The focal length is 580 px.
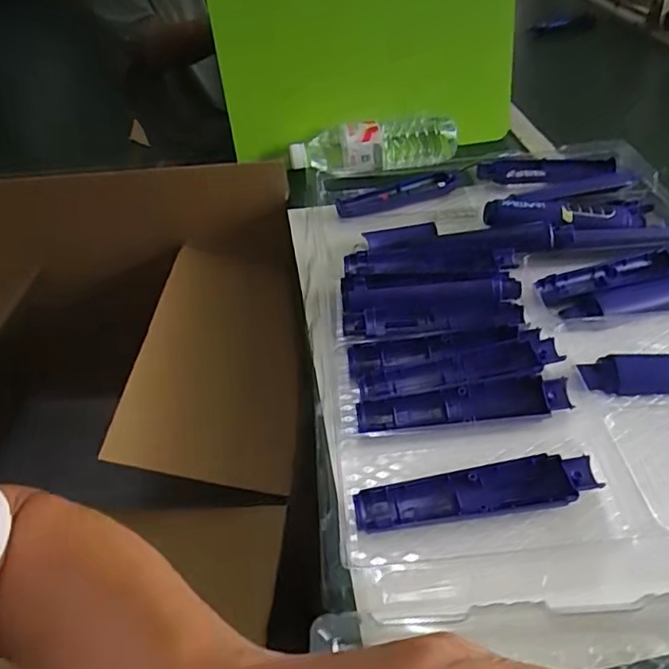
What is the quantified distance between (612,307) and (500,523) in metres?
0.255

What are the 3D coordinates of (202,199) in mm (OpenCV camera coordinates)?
(-177, -183, 780)

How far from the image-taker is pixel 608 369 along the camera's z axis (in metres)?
0.483

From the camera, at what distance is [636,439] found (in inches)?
16.97

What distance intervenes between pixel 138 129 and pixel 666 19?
138.7 centimetres

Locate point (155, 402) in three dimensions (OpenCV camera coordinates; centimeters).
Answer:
(-23.3, 8.8, 76.8)

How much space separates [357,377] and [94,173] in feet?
1.594

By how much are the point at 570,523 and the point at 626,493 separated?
0.158ft

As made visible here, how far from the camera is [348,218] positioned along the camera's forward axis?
0.703 metres

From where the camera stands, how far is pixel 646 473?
0.409 meters

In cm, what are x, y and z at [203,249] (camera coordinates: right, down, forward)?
(-19.5, -12.7, 87.2)

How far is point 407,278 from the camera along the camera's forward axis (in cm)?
56.3

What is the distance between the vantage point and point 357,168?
0.779 m

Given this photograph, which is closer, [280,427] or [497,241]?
[497,241]

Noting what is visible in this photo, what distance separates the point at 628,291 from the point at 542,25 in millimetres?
1030

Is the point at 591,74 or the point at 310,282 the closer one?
the point at 310,282

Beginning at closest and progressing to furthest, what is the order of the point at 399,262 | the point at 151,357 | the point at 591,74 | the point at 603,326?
the point at 603,326, the point at 399,262, the point at 151,357, the point at 591,74

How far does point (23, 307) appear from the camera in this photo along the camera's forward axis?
1003 millimetres

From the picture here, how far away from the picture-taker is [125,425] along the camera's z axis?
77.0 centimetres

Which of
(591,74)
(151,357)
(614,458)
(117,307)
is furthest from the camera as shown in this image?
(591,74)

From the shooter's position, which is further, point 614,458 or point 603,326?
point 603,326

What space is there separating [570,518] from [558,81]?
130.8 cm

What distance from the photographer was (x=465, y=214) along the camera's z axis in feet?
2.223
